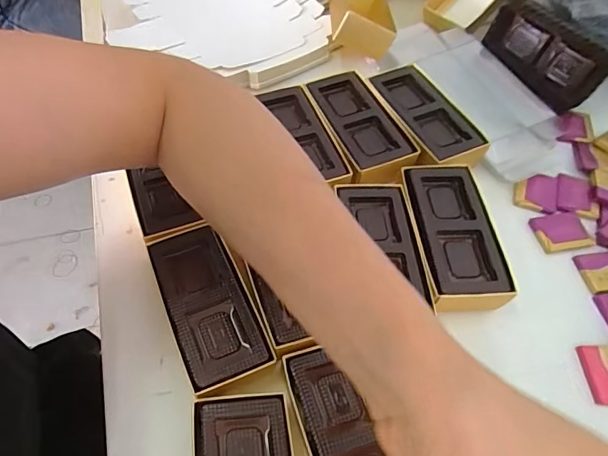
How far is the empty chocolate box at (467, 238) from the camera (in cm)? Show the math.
Edges: (441, 166), (479, 310)
True size ≈ 11.4 cm
Apparent size = √((479 − 441)² + (310 − 166)²) = 149 px
Focal length ≈ 430 px
Depth = focal length × true size / apparent size = 430 × 11.4 / 149 = 32.9 cm
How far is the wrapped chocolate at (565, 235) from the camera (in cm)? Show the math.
Edges: (532, 232), (589, 232)
True size ≈ 4.6 cm
Apparent size = 589 − 532 = 57 px
Depth = focal length × true size / apparent size = 430 × 4.6 / 57 = 34.7 cm
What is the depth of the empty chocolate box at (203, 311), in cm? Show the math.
Edges: (179, 233), (236, 380)
True size ≈ 11.1 cm
Apparent size = √((236 − 179)² + (380 − 233)²) = 158 px
Depth = focal length × true size / apparent size = 430 × 11.1 / 158 = 30.2 cm
